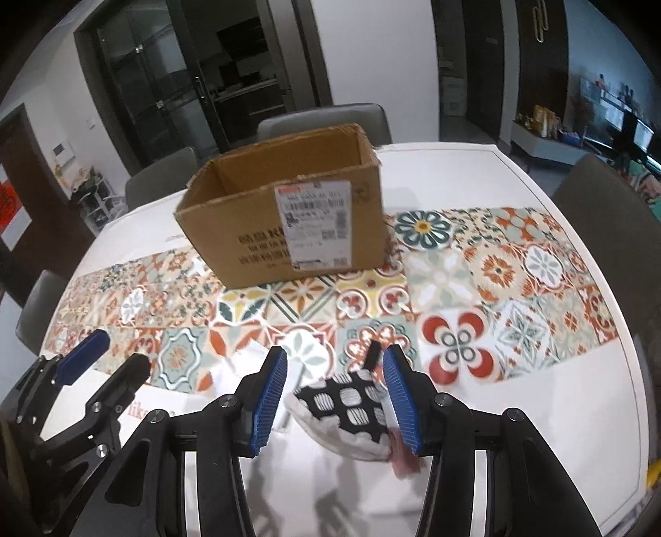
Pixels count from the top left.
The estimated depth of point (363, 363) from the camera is 25.6 centimeters.
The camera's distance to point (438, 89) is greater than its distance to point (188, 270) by 58.1 centimeters.
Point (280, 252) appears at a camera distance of 29.8 centimeters.
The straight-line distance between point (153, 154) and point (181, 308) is 180.0 centimeters.
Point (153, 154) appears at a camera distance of 135.8 centimeters.
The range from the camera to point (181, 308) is 35.6 centimeters.
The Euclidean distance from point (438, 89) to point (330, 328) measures 141.9 centimeters.
